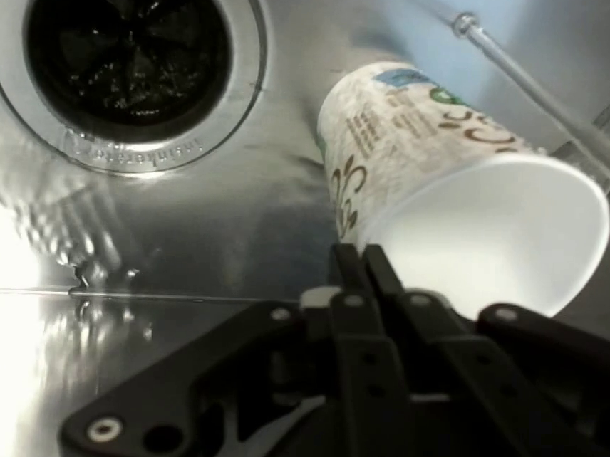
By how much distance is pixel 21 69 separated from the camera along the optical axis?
0.216m

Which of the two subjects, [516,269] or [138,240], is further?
[138,240]

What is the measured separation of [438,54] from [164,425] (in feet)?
0.748

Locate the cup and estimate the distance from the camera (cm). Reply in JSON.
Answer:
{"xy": [392, 138], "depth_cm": 18.0}

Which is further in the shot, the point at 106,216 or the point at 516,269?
the point at 106,216

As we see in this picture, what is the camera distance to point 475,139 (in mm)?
162

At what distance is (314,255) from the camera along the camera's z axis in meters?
0.318

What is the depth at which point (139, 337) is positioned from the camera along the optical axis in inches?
11.34

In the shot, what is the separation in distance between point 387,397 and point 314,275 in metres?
0.239

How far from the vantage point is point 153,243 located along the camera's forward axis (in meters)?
0.285

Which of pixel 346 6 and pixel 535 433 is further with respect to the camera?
pixel 346 6

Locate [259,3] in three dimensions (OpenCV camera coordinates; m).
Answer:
(-0.020, -0.098, 0.226)

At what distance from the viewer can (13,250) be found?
0.265 m

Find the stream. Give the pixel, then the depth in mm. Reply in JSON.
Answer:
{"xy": [597, 144], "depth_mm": 168}

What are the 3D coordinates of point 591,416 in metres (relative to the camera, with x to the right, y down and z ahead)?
(0.056, 0.037, 0.109)

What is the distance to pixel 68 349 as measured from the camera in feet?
0.897

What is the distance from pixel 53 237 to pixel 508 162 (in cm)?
22.4

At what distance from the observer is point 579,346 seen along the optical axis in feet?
0.373

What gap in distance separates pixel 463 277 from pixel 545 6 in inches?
6.00
